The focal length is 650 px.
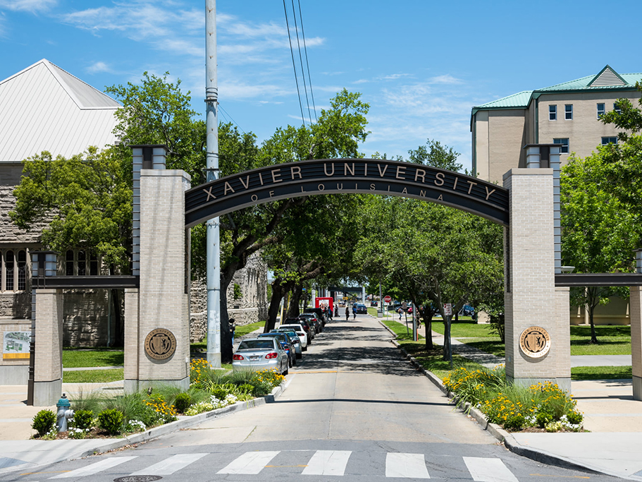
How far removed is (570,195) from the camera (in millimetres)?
39952

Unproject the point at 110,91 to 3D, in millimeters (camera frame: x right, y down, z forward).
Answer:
(-9118, -6489, 28610)

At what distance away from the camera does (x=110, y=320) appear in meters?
37.8

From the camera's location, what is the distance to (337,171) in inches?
679

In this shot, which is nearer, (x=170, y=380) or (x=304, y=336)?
(x=170, y=380)

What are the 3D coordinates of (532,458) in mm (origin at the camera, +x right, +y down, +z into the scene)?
(3559, 3654, 10947)

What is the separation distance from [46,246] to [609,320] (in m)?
44.5

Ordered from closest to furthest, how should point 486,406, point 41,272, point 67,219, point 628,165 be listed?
1. point 486,406
2. point 41,272
3. point 628,165
4. point 67,219

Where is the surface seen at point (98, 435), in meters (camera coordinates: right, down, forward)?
(-4.32, 3.76, 12.78)

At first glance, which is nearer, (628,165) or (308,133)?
(628,165)

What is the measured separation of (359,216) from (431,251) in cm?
584

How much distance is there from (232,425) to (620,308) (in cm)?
4908

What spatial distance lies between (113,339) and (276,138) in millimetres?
18031

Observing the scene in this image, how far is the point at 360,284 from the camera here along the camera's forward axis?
43.9m

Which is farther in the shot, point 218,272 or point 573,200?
point 573,200

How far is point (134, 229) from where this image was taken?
17241 mm

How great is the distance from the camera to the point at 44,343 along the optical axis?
1749cm

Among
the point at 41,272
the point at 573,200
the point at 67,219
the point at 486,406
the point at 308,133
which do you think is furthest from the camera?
the point at 573,200

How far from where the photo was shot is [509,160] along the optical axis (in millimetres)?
62183

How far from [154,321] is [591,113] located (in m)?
50.1

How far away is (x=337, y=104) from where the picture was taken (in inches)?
1025

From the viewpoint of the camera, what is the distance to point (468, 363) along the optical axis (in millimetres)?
26308

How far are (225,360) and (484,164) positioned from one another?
41358 millimetres
